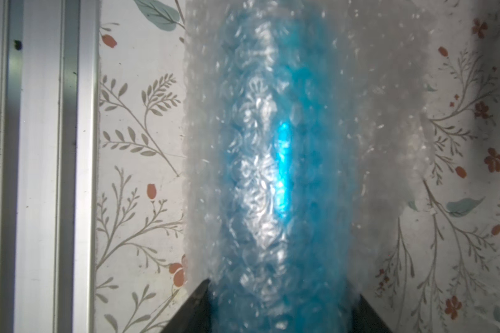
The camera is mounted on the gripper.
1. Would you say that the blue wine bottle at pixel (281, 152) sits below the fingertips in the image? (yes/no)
no
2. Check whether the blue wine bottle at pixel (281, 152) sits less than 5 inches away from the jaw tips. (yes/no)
yes
